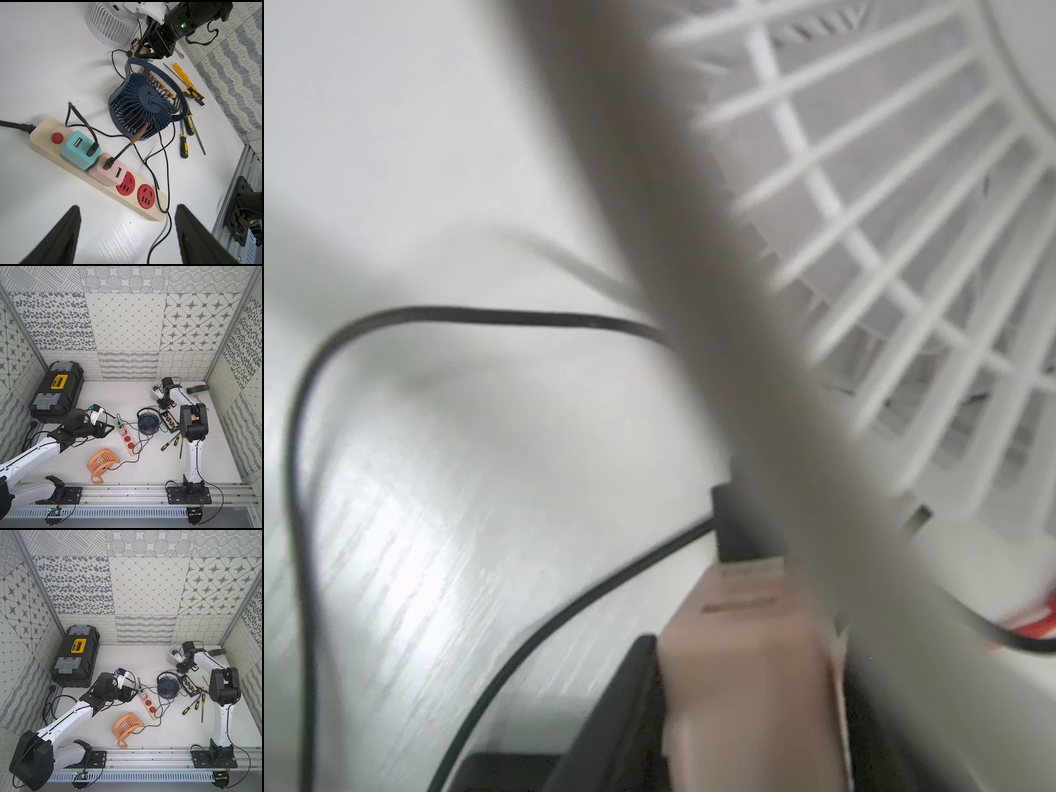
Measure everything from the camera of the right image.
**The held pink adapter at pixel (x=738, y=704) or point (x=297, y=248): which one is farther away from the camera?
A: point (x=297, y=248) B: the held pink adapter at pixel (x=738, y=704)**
A

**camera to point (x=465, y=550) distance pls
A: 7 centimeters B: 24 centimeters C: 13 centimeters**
C

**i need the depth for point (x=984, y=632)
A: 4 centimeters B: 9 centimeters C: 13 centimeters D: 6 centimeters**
C

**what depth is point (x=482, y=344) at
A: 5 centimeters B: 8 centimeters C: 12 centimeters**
C

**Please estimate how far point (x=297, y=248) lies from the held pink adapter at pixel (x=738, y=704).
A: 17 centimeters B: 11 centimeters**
B

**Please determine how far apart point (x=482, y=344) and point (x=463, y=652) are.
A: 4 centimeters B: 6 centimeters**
B

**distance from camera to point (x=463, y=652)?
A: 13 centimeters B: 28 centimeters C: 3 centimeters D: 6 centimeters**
A

